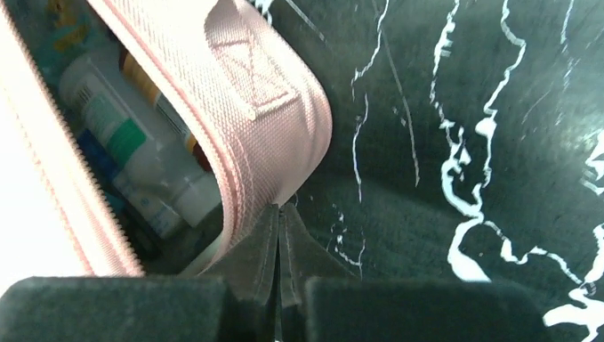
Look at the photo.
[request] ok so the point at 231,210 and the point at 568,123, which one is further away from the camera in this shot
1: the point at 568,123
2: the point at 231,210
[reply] 1
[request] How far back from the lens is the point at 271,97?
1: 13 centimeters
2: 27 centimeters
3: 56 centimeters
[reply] 1
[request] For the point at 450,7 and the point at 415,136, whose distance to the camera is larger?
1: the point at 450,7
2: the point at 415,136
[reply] 2
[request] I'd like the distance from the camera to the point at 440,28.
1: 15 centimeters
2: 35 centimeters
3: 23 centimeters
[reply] 1
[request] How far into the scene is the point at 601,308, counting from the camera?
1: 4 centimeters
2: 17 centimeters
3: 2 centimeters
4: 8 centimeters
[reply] 2
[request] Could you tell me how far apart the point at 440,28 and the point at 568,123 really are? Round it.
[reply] 6 centimeters
